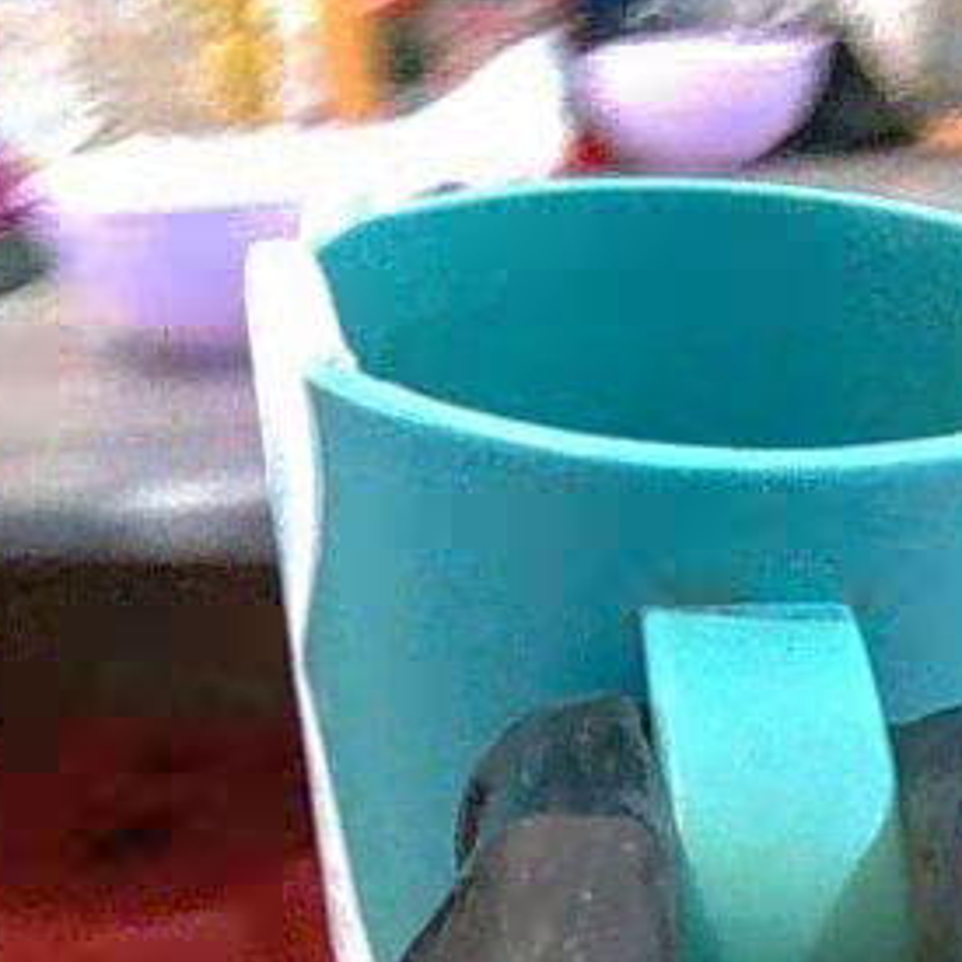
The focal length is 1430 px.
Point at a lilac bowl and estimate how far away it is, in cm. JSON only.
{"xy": [676, 103], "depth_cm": 82.2}
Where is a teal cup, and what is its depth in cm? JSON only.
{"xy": [764, 463], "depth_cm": 9.5}
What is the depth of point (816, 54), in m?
0.883
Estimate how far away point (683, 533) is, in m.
0.096
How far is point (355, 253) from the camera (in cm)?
14.4
